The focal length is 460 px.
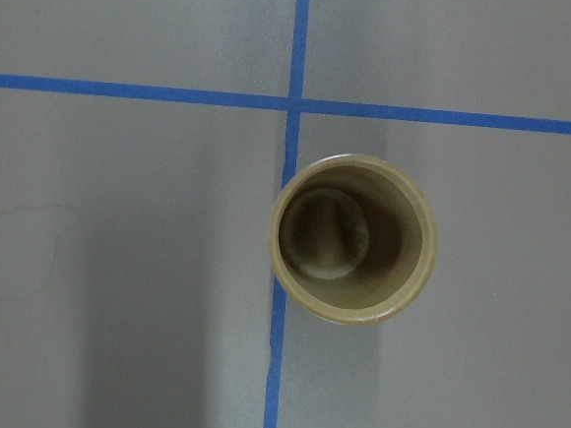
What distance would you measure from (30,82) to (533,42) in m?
0.38

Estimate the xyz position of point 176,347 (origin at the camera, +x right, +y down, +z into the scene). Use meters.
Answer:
(-0.081, 0.100, 0.339)

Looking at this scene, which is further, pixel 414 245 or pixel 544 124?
pixel 544 124

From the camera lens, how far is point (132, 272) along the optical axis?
1.112 feet

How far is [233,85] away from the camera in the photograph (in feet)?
1.12

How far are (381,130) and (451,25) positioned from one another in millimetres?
97

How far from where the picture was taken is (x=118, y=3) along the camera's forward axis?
1.120 ft

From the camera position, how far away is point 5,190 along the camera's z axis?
0.34 m

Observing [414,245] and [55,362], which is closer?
[414,245]

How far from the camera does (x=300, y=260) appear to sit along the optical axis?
0.33 meters

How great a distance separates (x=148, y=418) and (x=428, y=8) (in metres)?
0.37

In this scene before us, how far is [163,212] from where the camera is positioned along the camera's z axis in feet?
1.12

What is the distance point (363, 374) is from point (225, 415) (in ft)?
0.35

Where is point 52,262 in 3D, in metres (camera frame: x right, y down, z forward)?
(-0.171, 0.036, 0.338)

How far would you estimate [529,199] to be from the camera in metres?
0.34

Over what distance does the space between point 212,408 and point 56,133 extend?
23.4 cm

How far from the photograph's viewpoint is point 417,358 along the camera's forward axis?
0.34 meters

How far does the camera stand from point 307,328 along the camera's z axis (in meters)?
0.34

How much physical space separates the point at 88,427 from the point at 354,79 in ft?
1.07

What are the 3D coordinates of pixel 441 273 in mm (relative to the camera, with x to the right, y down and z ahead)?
(118, 45, 343)

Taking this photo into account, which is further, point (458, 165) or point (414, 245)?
point (458, 165)
